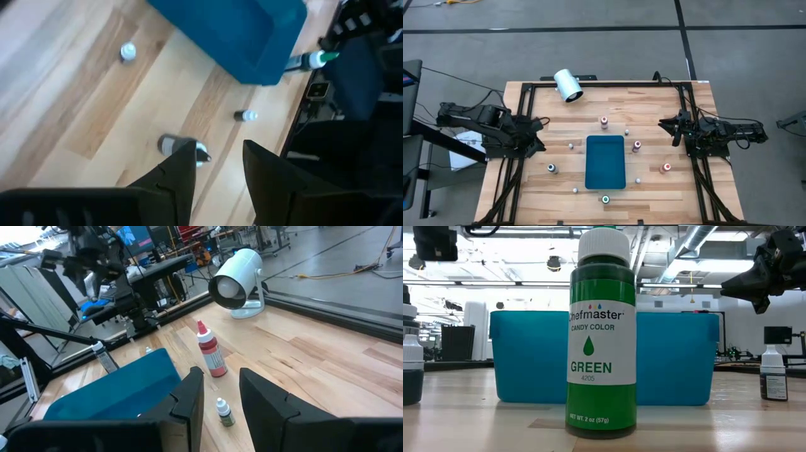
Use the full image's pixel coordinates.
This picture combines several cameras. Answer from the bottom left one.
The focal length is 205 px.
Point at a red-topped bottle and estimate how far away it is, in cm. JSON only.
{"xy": [211, 354], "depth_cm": 37.8}
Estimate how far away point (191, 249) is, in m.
4.01
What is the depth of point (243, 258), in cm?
54.5
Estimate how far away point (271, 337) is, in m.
0.46
